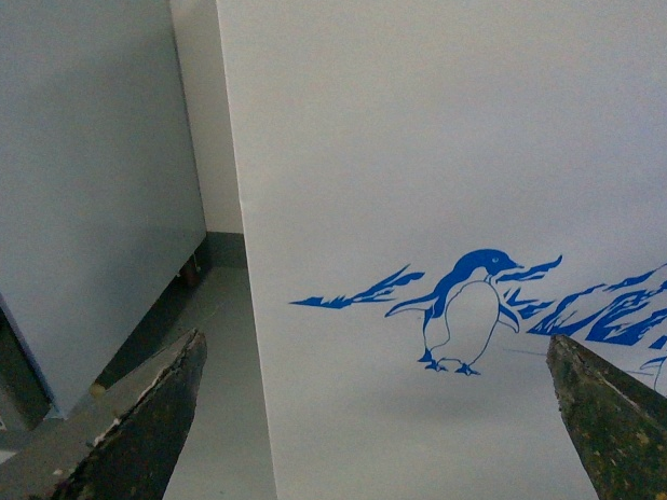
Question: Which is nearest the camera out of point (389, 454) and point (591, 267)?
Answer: point (591, 267)

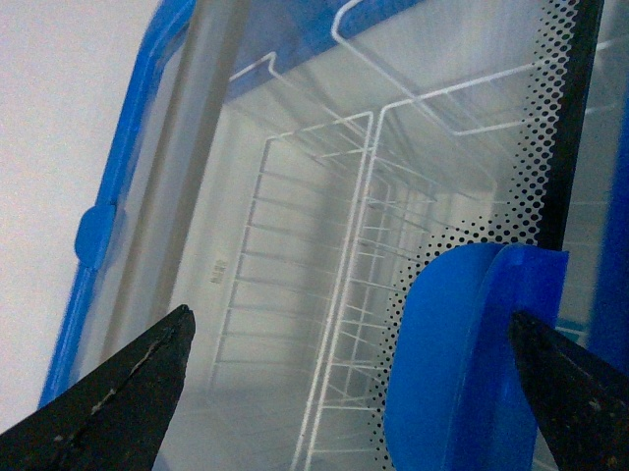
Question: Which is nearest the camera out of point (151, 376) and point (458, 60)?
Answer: point (151, 376)

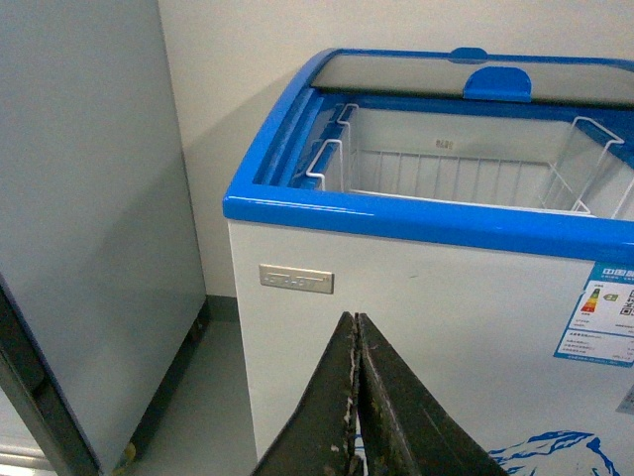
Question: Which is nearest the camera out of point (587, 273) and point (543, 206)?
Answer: point (587, 273)

